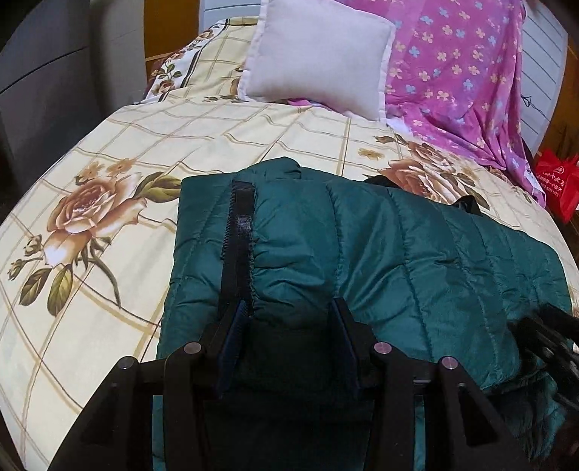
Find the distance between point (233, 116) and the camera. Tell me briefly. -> Its depth is about 42.0 centimetres.
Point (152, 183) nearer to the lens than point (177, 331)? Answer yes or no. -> No
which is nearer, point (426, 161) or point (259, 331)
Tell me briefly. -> Point (259, 331) is closest.
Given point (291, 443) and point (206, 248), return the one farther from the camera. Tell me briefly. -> Point (206, 248), I'd say.
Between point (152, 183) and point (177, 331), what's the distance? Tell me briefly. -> Best guess: 22.3 centimetres.
